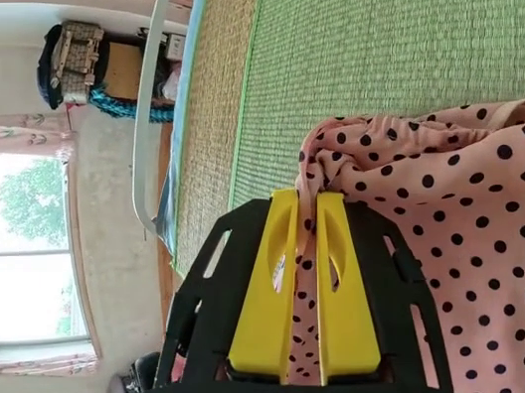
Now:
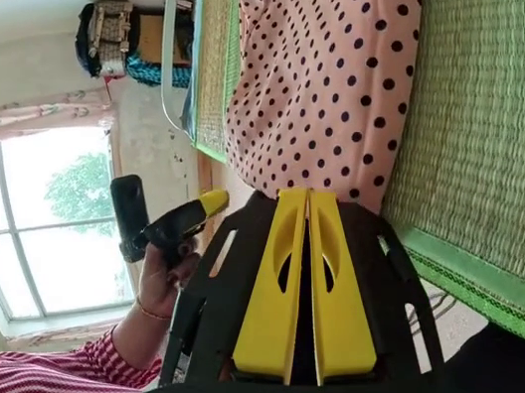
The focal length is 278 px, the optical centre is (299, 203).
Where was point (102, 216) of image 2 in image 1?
[55, 249]
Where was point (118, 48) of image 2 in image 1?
[83, 80]
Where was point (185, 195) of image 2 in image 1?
[143, 241]
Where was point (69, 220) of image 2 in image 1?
[20, 250]
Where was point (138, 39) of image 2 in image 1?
[105, 70]
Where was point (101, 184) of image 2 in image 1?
[55, 216]
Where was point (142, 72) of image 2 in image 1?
[106, 107]
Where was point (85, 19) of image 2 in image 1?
[50, 42]
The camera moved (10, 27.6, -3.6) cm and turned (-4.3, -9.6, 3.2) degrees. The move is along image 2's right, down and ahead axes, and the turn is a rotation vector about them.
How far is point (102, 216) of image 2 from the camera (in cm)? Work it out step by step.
In image 1: (55, 249)
Lens distortion: too large to triangulate
Depth ≈ 264.0 cm
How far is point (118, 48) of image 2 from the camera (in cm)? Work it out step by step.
In image 1: (83, 80)
Lens distortion: too large to triangulate
Depth ≈ 154.9 cm
